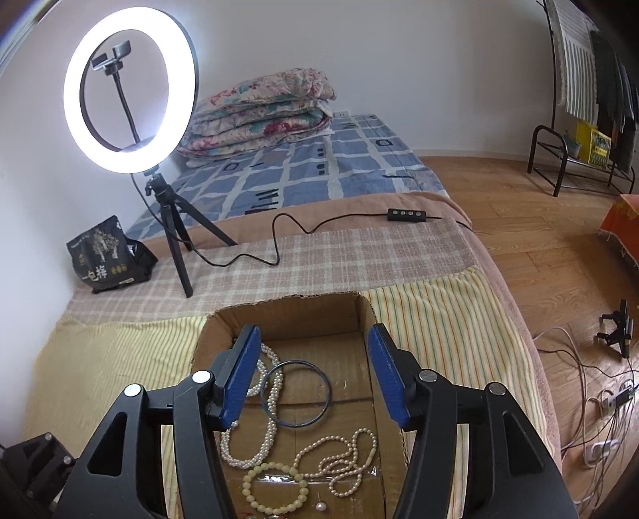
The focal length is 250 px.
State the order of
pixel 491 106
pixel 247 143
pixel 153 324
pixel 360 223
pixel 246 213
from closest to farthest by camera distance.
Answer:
pixel 153 324
pixel 360 223
pixel 246 213
pixel 247 143
pixel 491 106

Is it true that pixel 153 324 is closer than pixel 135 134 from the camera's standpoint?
No

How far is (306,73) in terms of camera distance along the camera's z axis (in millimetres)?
749

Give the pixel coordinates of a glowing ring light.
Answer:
[130,90]

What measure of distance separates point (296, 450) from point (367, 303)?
157 millimetres

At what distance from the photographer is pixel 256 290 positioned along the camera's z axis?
0.348 m

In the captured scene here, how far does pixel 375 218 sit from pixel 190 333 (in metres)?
0.353

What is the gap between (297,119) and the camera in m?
0.888

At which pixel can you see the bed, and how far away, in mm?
(360, 256), 359 mm

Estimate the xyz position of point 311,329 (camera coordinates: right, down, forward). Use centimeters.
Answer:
(-0.3, 7.0, 26.1)

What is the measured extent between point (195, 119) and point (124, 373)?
99.8 centimetres

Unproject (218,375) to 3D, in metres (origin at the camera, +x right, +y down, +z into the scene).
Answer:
(-0.034, 0.038, 0.075)

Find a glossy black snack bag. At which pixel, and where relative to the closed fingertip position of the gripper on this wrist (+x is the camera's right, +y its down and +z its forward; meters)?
(106, 256), offset (-0.441, -0.056, 0.252)

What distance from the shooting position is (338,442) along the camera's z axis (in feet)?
0.594

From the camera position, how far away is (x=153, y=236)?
0.587 metres

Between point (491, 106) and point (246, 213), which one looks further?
point (491, 106)

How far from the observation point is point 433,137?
1.298 meters

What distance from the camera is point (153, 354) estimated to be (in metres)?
0.285

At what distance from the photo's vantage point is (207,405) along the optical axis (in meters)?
0.064

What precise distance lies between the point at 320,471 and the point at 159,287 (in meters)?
0.405
